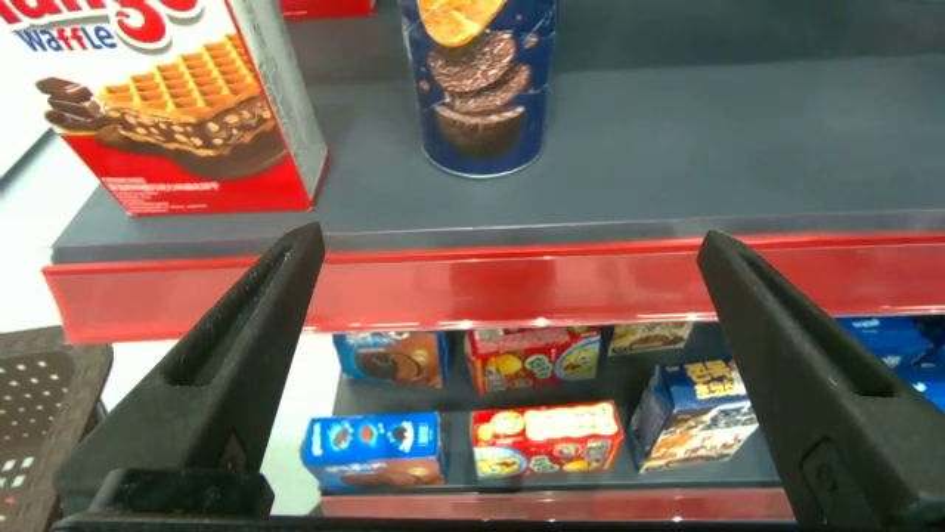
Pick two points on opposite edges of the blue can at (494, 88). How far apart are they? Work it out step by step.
Real size ~ 6.1 cm
Endpoints: (417, 88), (547, 88)
Size in pixels = 547 - 417 = 130 px
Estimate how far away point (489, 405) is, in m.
0.575
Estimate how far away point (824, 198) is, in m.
0.225
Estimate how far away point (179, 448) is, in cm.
6.9
